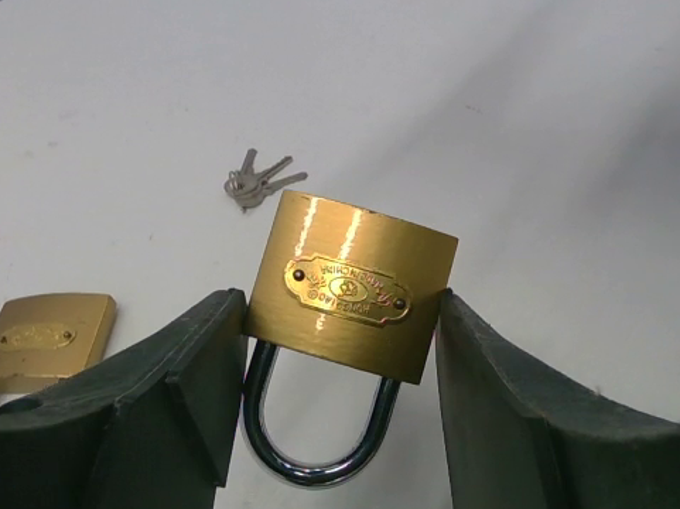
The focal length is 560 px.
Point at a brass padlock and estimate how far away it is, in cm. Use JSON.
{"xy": [349, 284], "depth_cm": 13.2}
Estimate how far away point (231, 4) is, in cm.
47.4
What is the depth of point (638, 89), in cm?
33.9
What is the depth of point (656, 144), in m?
0.306
